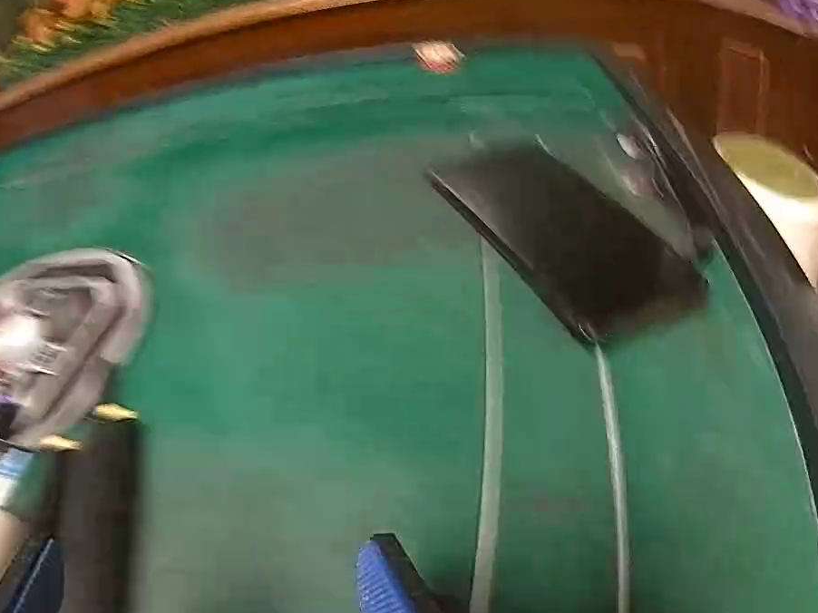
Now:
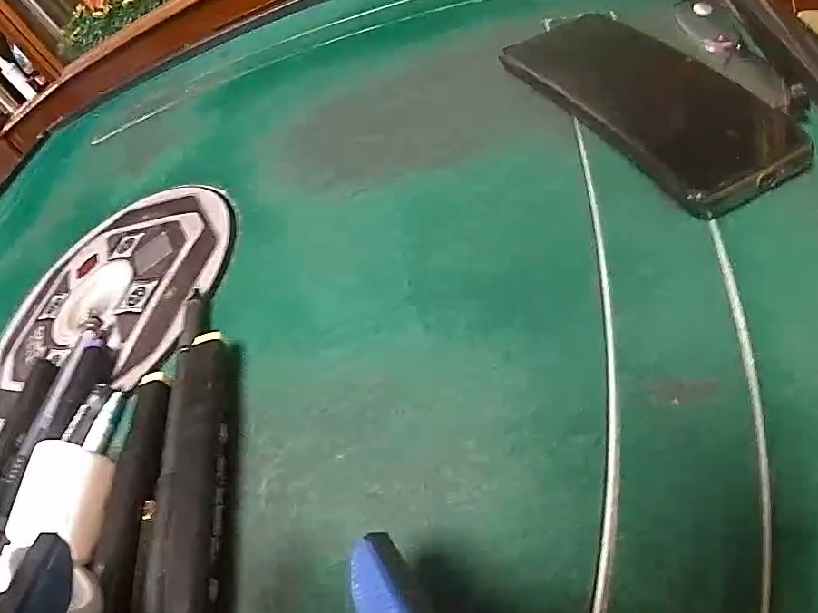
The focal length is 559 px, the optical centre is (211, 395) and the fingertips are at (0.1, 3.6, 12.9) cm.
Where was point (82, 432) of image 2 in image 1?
out of view
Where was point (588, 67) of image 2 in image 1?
[507, 193]
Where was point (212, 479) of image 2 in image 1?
[114, 550]
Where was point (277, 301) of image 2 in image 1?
[185, 384]
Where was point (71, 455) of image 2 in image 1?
out of view
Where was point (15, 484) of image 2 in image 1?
out of view
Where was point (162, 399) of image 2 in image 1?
[60, 464]
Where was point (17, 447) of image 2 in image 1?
out of view
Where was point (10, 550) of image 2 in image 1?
out of view
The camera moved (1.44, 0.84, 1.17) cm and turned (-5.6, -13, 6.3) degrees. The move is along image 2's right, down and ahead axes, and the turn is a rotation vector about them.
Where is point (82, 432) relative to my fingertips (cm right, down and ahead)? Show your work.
Match in image 1: out of view, so can't triangulate
Depth ~ 23.6 cm
Right of the camera = (x - centre x) * depth / focal length = (82 - 211) * 23.6 / 559 = -5.4 cm
Down from the camera = (y - centre y) * depth / focal length = (432 - 395) * 23.6 / 559 = 1.6 cm
From the fingertips = (right, down, depth) - fingertips = (-5.4, 1.6, 23.6) - (0.1, 3.6, 12.9) = (-5.5, -2.0, 10.7) cm
If I closed now, would that point be between the fingertips? no
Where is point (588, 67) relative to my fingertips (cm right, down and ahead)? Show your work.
Match in image 1: (507, 193)
Lens distortion: too large to triangulate
Depth ~ 18.0 cm
Right of the camera ~ 17.4 cm
Down from the camera ~ -15.2 cm
From the fingertips = (right, down, depth) - fingertips = (17.4, -15.2, 18.0) - (0.1, 3.6, 12.9) = (17.3, -18.8, 5.1) cm
If I closed now, would that point be between the fingertips? no
